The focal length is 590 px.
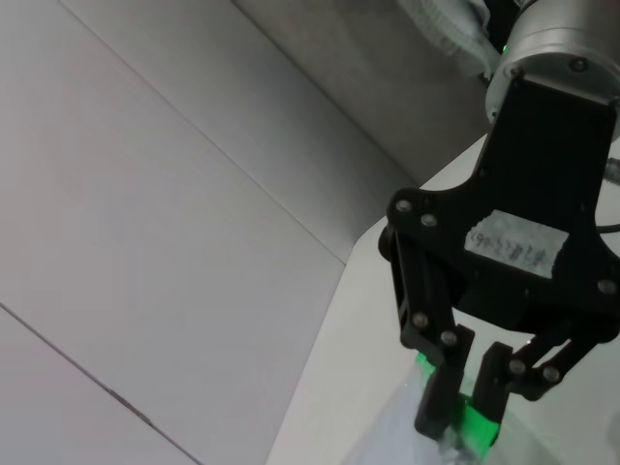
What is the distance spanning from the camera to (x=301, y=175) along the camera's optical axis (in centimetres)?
90.1

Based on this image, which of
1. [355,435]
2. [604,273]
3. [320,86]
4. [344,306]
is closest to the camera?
[604,273]

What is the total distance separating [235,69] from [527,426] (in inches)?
28.78

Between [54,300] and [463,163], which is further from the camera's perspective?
[463,163]

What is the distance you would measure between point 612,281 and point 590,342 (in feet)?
0.07

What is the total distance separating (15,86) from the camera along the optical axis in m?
0.64

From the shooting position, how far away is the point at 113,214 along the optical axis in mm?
635

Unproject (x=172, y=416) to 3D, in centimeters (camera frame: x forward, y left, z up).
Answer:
(55.9, 12.3, -17.1)

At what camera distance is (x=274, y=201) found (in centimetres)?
82.7

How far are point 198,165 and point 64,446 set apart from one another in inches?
15.11

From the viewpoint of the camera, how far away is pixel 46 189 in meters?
0.60

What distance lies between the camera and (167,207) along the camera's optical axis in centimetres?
69.0

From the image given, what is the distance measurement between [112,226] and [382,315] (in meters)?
0.30

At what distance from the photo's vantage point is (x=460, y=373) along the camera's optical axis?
17.7 cm

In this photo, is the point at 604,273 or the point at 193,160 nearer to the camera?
the point at 604,273

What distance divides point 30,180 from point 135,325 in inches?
7.02

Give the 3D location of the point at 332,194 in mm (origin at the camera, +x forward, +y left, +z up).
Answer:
(931, -46, 65)

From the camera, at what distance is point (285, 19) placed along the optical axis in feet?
3.29

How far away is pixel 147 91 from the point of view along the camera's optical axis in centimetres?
76.8

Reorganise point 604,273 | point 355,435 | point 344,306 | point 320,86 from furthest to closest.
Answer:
point 320,86
point 344,306
point 355,435
point 604,273

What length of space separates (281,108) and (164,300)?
0.45 m

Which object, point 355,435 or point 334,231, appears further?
point 334,231

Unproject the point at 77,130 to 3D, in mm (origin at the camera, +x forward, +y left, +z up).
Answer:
(662, 251, 117)
